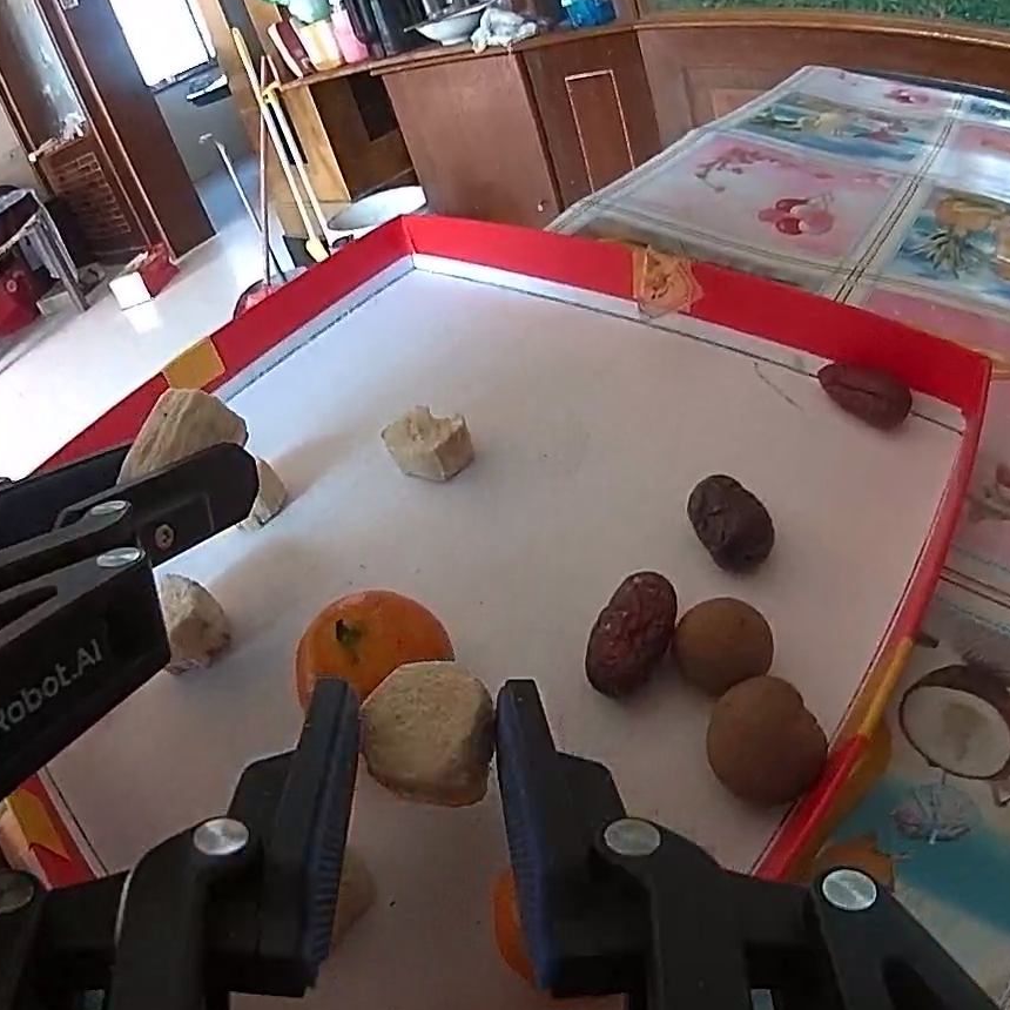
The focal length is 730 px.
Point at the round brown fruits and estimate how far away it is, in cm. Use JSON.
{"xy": [725, 647], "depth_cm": 13.9}
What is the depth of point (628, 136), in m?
1.314
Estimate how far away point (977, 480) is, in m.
0.168
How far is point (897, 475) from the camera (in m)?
0.175
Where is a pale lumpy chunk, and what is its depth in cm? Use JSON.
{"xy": [429, 735], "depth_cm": 11.4}
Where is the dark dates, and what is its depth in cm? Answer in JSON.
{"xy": [631, 635], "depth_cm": 14.8}
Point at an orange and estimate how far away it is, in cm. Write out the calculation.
Pixel: (370, 647)
Opposite edges: (293, 676), (431, 610)
Span in the image = √((431 − 293)² + (676 − 610)²) = 153 px
Real span ≈ 3.3 cm
Depth = focal length × real span ÷ span in the image = 730 × 3.3 ÷ 153 = 15.7 cm
